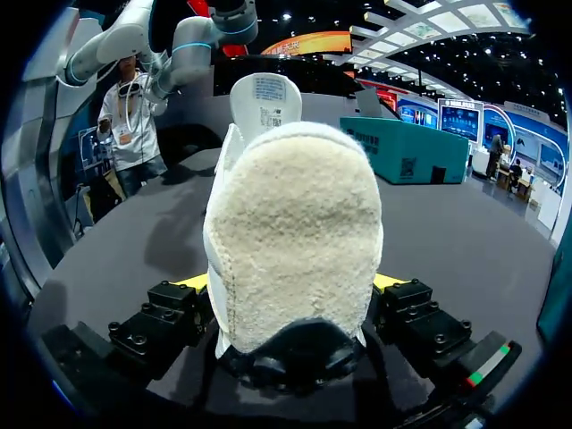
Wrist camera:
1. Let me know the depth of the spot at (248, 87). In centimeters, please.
About 14.1cm
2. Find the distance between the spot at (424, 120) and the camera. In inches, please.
About 180.1in
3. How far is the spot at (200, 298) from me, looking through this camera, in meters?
About 0.076m
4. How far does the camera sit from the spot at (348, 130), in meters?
About 0.577m
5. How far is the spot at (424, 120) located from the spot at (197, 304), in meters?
About 6.949m
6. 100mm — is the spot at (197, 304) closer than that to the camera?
Yes
